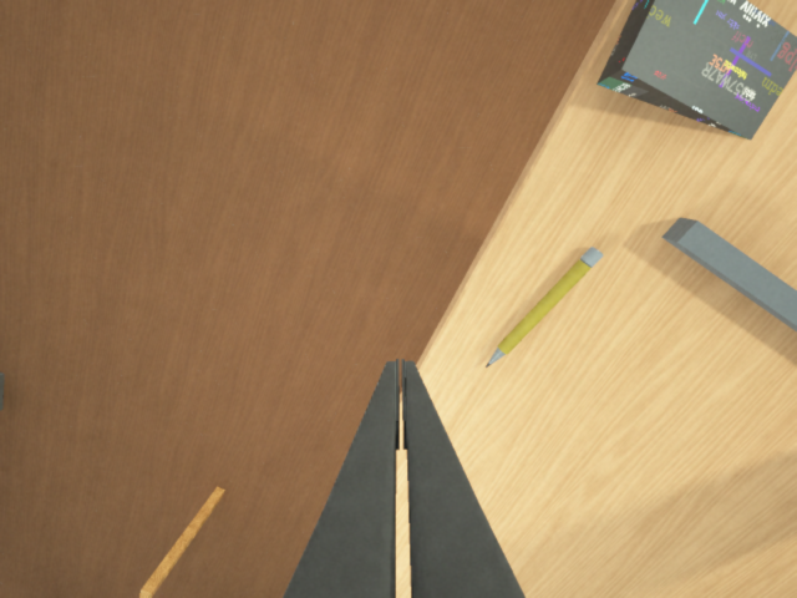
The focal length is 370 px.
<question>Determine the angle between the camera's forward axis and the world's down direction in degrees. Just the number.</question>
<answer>20</answer>
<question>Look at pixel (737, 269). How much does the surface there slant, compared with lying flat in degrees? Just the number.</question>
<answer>0</answer>
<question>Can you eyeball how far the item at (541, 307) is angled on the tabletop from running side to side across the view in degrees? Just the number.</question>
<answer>55</answer>
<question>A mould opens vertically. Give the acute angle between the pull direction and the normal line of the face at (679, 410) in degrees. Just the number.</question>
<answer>0</answer>
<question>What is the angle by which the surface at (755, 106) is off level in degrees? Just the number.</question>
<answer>19</answer>
